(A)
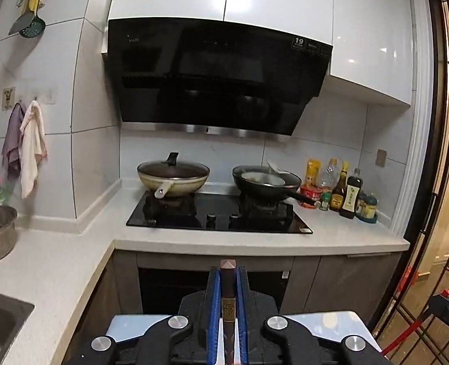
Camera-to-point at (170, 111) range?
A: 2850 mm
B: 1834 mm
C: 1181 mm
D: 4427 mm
C
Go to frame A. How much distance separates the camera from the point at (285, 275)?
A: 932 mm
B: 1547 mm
A
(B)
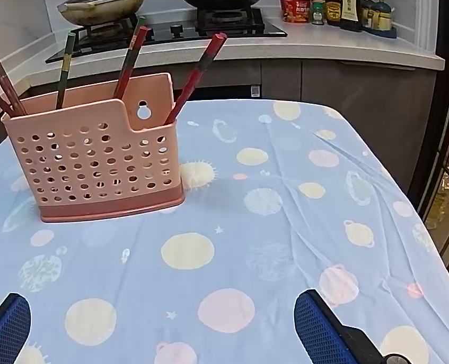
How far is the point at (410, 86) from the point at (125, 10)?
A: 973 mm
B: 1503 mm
A
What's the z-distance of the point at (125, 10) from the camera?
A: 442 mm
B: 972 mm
B
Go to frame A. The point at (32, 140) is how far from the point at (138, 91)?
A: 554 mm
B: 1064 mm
A
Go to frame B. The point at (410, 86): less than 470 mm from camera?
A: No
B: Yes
A
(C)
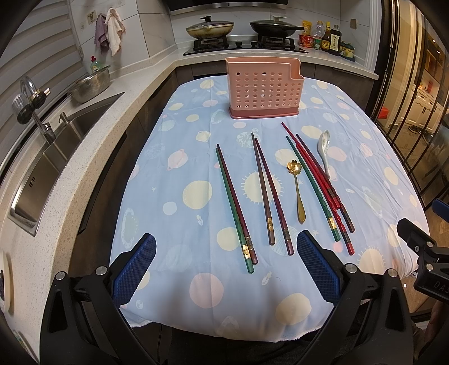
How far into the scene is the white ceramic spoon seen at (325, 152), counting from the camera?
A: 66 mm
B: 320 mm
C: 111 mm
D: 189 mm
B
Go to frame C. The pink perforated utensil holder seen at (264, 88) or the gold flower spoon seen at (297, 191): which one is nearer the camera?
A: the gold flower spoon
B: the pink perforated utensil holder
A
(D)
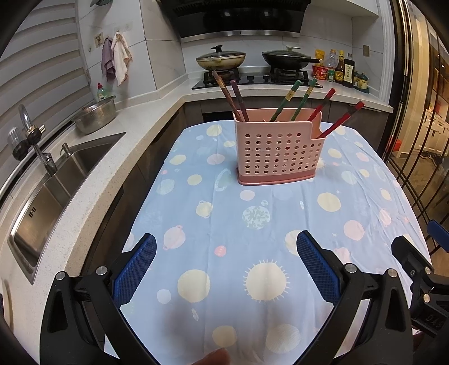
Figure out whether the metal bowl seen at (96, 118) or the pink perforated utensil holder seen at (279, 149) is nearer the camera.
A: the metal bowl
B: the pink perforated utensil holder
B
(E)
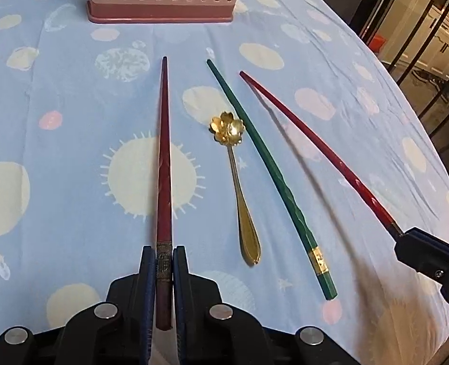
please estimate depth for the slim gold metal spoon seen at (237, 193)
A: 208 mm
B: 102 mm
A
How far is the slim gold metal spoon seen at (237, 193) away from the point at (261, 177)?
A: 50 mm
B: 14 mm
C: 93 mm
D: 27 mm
D
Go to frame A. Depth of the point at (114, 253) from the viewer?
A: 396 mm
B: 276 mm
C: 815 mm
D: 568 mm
C
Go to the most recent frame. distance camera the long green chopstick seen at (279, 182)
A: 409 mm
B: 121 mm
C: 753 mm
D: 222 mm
D
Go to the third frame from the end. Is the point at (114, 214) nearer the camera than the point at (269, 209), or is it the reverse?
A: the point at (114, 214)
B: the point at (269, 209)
B
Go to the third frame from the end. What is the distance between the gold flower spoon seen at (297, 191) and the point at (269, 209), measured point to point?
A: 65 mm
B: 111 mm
A
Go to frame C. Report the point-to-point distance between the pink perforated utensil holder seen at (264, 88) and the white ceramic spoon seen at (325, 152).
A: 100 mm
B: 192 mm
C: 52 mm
B
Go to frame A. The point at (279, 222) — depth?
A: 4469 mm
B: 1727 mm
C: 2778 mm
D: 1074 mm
D
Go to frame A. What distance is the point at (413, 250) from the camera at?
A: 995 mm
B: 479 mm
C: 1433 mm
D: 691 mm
A
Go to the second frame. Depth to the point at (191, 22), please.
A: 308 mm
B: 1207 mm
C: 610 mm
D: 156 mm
B
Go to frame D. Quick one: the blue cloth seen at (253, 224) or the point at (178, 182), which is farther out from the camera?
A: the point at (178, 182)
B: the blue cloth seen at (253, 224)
A
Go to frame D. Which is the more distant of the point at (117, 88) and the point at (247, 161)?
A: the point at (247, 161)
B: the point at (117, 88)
B
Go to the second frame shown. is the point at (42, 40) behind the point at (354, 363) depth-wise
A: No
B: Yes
B
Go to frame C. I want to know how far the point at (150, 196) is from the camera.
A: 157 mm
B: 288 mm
B
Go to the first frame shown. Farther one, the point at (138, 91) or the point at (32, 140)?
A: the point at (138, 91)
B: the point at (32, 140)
A
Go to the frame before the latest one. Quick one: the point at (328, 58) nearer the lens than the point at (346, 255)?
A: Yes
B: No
B
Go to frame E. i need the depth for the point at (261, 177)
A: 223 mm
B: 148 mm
A
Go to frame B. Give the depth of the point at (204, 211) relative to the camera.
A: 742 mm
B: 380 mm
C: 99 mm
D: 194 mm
B
